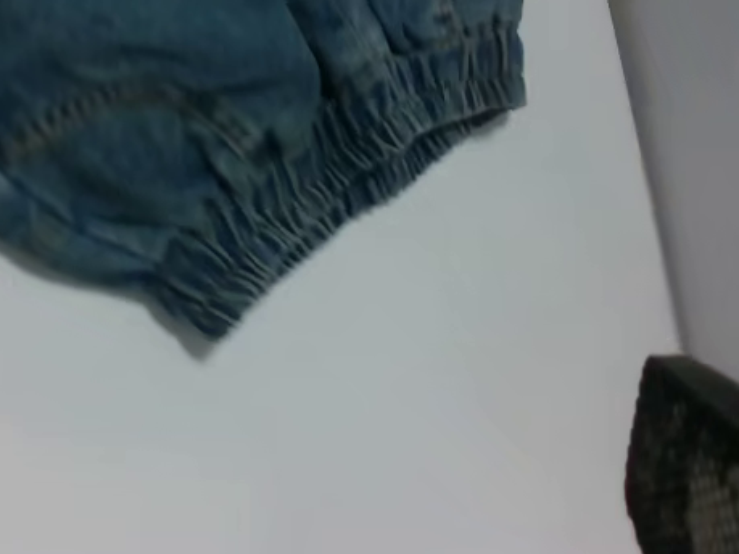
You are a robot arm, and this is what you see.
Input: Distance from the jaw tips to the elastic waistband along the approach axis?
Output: ~31.6 centimeters.
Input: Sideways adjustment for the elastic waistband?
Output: Right by 6.6 centimeters.
